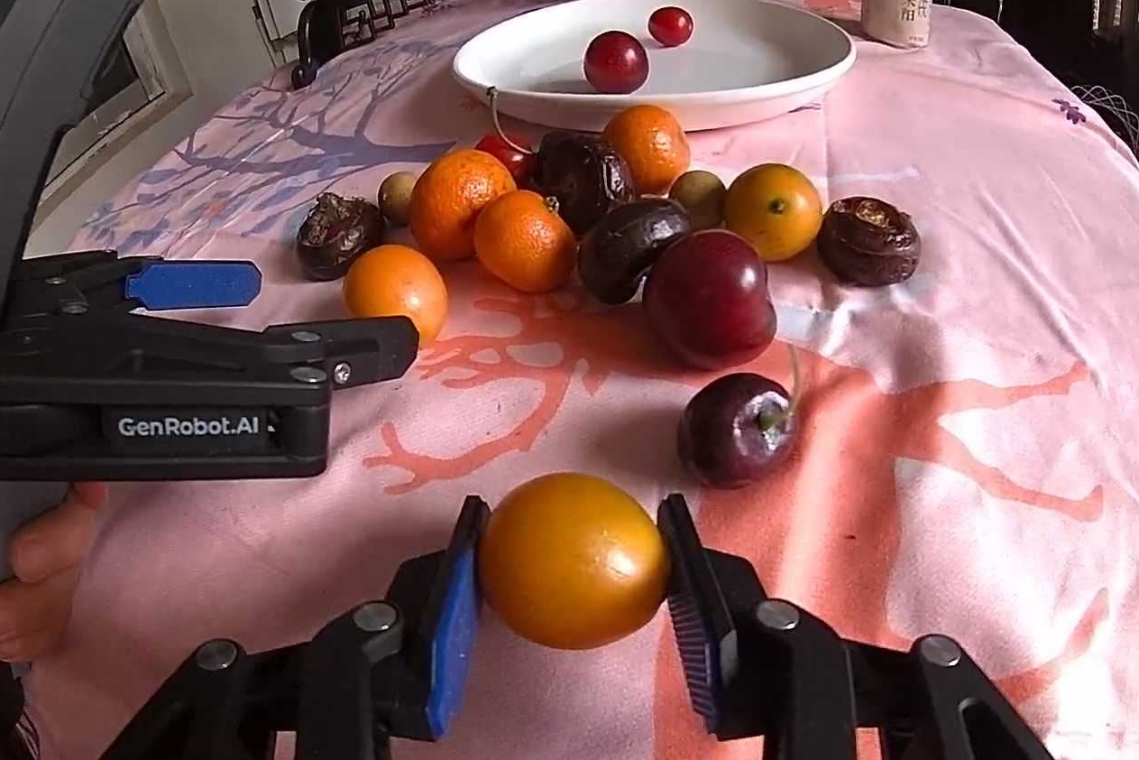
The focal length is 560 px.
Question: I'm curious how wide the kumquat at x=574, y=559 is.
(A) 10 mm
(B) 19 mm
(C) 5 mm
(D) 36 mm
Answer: (D)

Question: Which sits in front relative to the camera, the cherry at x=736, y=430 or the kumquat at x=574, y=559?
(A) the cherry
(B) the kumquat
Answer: (B)

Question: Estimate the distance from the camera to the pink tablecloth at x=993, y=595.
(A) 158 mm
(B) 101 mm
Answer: (B)

